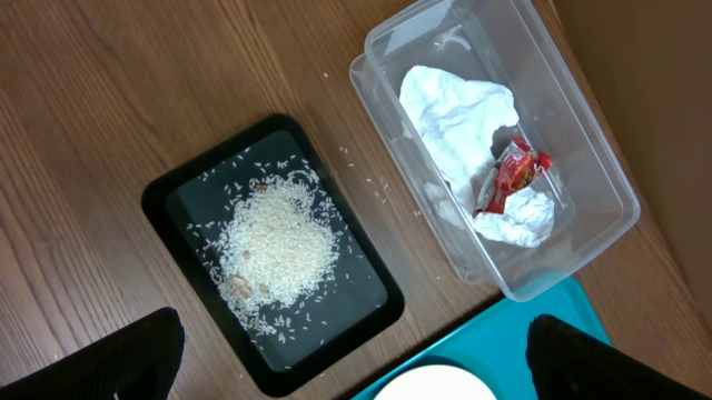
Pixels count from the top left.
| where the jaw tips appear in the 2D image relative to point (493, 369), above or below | above |
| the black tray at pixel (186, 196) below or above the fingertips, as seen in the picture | above |
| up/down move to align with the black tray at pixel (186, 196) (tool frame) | down by 103 millimetres |
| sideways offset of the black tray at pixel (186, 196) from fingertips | left by 195 millimetres |
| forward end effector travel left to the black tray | 299 millimetres |
